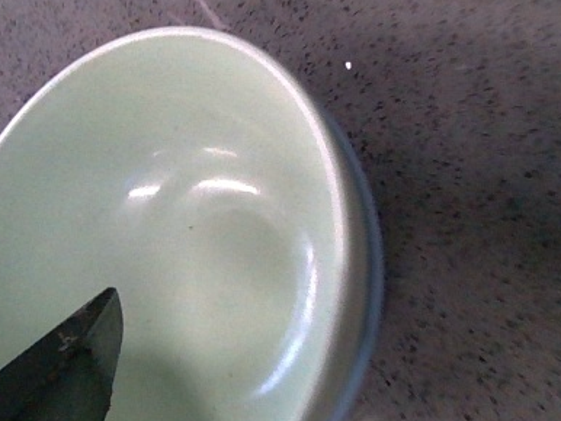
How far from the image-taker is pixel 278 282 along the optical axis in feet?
0.689

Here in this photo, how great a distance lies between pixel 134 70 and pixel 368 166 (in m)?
0.087

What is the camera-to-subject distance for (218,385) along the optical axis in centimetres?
21.5

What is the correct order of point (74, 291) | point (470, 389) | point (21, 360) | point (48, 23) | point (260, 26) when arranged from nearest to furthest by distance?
point (21, 360) < point (470, 389) < point (74, 291) < point (260, 26) < point (48, 23)

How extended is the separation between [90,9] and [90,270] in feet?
0.450

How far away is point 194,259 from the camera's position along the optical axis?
0.226m

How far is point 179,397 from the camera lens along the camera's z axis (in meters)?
0.209

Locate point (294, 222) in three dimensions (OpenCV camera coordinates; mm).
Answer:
(5, 4, 207)

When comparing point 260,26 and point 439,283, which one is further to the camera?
point 260,26

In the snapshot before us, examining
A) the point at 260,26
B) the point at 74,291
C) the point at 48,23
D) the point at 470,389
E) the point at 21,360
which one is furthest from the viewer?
the point at 48,23

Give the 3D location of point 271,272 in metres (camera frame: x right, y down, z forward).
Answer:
(-0.003, 0.022, 0.212)

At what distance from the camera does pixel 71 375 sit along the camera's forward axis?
84mm

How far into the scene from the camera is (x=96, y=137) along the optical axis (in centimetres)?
20.1

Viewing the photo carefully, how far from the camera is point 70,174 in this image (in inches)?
8.07

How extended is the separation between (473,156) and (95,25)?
189mm

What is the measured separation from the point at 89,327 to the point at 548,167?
0.153 meters

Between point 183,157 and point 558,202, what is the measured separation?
132 millimetres

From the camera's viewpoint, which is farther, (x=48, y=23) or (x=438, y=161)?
(x=48, y=23)

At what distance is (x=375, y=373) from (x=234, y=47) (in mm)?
116

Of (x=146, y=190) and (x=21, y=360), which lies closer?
(x=21, y=360)

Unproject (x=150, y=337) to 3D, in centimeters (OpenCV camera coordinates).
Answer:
(-4.9, 4.7, 22.2)

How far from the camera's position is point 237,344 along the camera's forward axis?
8.45 inches

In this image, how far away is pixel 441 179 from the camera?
0.197 meters
